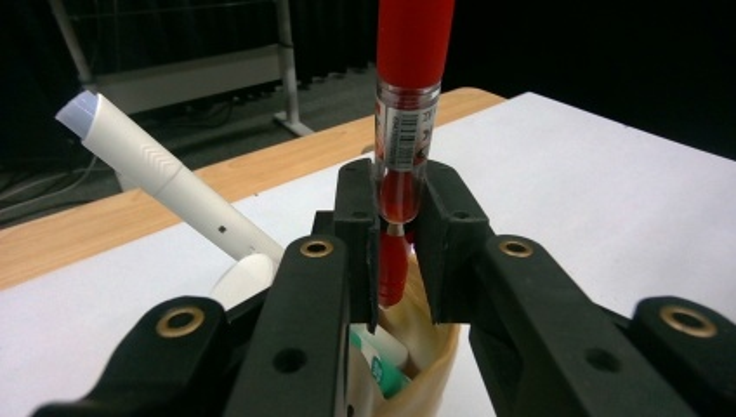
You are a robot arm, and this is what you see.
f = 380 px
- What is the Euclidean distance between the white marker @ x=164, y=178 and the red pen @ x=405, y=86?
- Roughly 0.08m
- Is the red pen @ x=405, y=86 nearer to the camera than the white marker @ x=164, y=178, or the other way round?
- The red pen
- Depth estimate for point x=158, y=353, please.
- Roughly 0.05m
